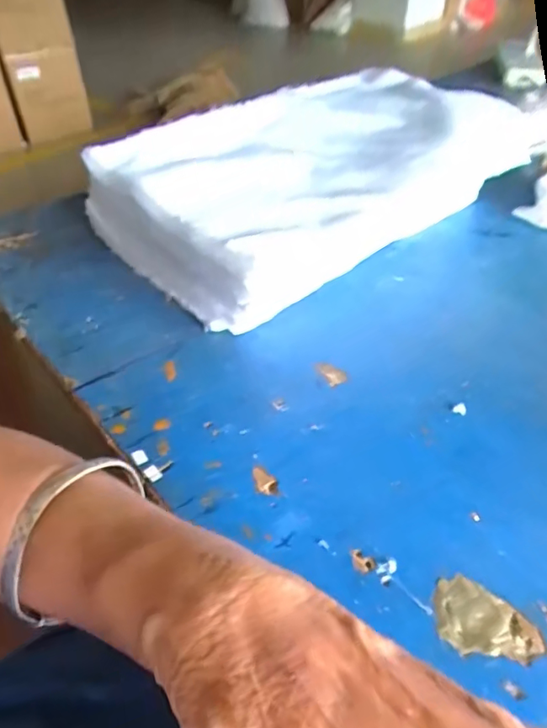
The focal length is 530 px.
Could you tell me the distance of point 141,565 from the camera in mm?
149

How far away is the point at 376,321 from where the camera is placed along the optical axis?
490mm

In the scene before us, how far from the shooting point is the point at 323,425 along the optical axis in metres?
0.409

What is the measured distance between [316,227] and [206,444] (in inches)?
7.59

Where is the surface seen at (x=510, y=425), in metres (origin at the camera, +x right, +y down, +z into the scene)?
(0.180, 0.047, 0.403)

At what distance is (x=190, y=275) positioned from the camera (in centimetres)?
46.5

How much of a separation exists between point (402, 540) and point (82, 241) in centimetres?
47.9

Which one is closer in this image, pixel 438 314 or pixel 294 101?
pixel 438 314

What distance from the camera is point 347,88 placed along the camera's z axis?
0.615m

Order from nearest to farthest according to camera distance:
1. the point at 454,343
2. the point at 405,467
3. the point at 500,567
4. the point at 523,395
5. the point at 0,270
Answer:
the point at 500,567 < the point at 405,467 < the point at 523,395 < the point at 454,343 < the point at 0,270

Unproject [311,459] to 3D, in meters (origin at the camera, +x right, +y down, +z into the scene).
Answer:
(0.028, 0.069, 0.384)

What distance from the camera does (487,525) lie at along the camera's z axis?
346mm

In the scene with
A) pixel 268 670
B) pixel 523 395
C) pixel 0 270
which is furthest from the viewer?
pixel 0 270

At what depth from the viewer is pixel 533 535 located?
342 millimetres

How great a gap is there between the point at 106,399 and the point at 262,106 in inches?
14.41

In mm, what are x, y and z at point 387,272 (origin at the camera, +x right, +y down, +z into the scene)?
(117, -94, 544)

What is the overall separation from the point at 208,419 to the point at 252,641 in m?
0.290

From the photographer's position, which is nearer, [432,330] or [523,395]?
[523,395]

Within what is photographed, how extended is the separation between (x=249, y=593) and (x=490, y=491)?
27.8 centimetres

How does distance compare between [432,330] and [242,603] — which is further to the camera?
[432,330]

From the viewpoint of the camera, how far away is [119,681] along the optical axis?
343 mm

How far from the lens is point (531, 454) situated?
1.270ft

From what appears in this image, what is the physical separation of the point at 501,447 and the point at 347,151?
30.7cm
